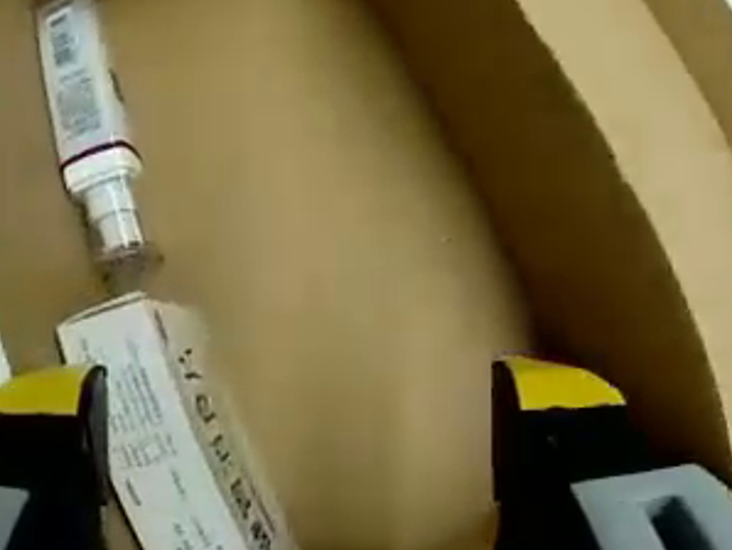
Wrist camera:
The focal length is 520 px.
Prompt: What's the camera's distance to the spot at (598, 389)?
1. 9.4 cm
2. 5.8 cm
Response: 1

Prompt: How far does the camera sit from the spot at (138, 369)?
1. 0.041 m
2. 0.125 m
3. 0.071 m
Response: 2

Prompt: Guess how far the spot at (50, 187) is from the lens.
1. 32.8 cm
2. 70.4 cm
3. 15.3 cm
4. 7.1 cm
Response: 3

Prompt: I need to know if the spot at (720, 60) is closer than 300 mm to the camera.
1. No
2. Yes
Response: 2

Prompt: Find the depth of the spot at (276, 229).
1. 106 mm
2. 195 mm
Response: 2

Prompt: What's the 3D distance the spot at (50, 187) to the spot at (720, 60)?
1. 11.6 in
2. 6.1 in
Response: 1

